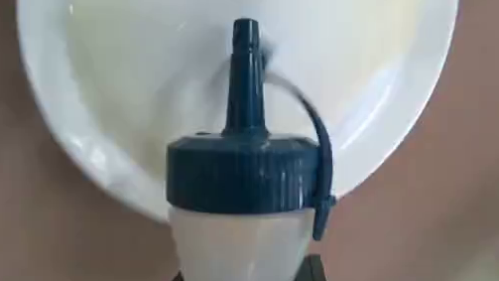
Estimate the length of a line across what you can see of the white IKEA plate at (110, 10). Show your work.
True size ≈ 18.0 cm
Edge pixels: (25, 65), (441, 65)
Size in the image = 441 - 25 = 416 px
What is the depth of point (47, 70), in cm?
13.4
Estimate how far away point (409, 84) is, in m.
0.20
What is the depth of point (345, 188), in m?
0.21
